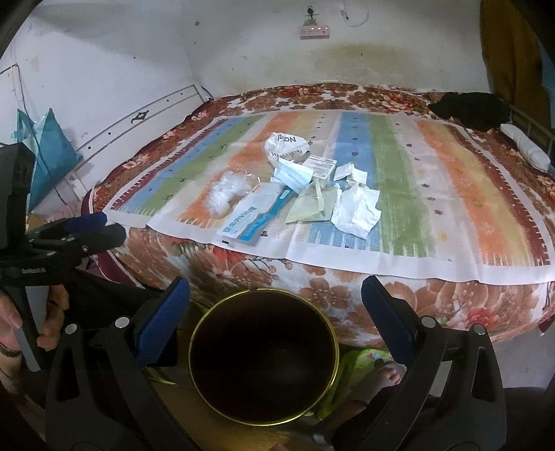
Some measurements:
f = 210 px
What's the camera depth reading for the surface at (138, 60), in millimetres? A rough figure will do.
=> 866
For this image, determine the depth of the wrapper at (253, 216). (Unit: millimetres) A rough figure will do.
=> 407
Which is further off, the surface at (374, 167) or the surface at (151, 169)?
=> surface at (151, 169)
